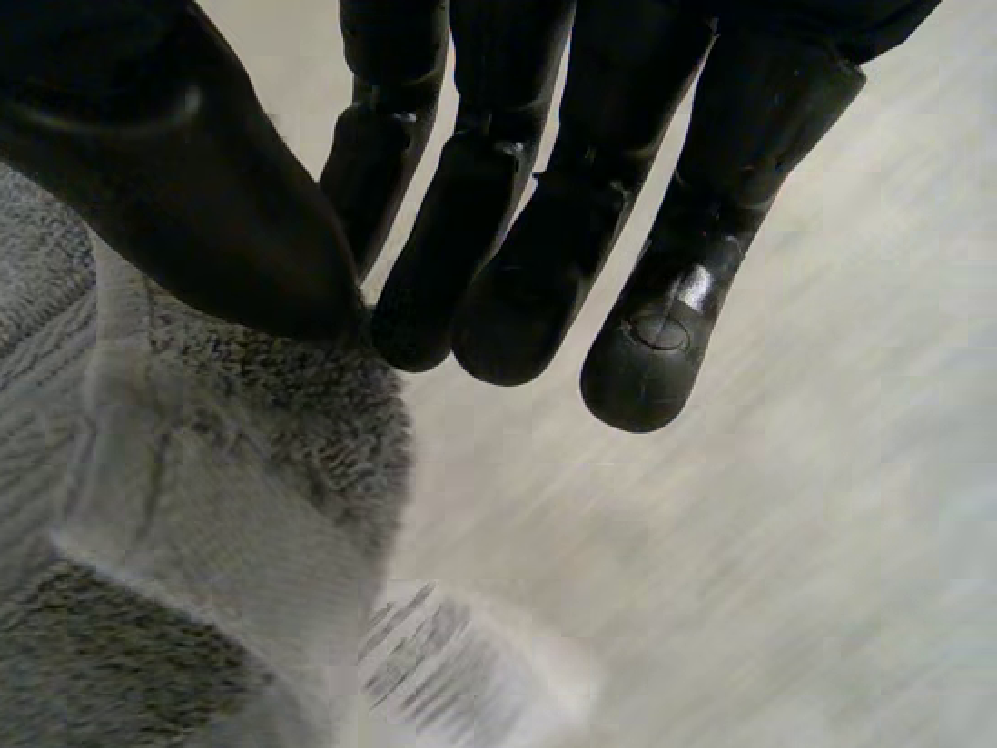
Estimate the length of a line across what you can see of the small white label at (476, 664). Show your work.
Physical size ≈ 12.5 cm
Endpoints: (383, 727), (534, 626)
Size in pixels = √((534 - 383)² + (727 - 626)²) = 182 px
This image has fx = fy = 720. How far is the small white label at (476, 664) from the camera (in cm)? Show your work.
Distance = focal length × physical size / size in pixels = 720 × 12.5 / 182 = 49.5 cm
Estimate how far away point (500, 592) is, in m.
0.514
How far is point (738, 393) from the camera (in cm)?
55.6
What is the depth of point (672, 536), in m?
0.525
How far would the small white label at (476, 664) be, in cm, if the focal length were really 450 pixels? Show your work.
Distance = focal length × physical size / size in pixels = 450 × 12.5 / 182 = 30.9 cm
